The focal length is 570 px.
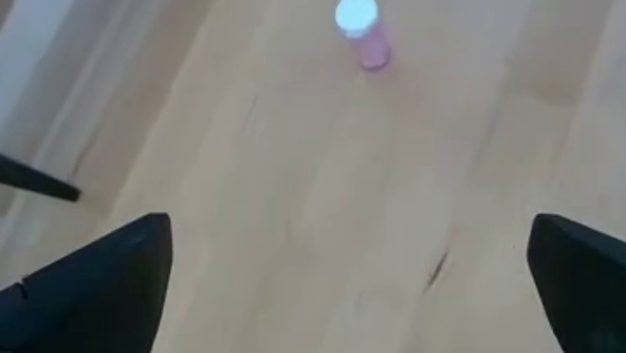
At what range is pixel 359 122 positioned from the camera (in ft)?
1.27

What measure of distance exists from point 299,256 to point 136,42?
234 millimetres

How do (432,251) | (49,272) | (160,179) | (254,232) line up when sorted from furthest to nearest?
(160,179)
(254,232)
(432,251)
(49,272)

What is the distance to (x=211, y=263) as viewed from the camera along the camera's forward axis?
0.39 metres

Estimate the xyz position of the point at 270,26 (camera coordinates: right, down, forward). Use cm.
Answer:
(-3.3, -11.6, 42.9)

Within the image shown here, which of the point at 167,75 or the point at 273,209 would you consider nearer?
the point at 273,209

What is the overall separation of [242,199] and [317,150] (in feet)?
0.21

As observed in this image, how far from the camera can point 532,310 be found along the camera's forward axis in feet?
1.07

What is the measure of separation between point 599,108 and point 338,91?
167mm

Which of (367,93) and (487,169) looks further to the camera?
(367,93)

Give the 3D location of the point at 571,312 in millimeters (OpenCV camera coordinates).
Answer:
(42, 22, 94)

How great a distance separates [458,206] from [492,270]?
43mm

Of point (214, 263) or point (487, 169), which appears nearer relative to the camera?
point (487, 169)

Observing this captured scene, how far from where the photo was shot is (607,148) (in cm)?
33.8

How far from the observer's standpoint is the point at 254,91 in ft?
1.37

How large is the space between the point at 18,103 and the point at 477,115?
0.39 meters

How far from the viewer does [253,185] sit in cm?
39.8

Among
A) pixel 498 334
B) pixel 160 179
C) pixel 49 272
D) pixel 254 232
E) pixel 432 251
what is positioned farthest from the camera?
pixel 160 179

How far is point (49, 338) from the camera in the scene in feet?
0.21

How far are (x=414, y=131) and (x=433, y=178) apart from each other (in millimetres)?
35

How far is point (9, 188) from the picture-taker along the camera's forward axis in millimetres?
461

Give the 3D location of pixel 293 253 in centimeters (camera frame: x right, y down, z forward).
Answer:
(-1.4, 5.0, 37.7)

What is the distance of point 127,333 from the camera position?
0.09 meters
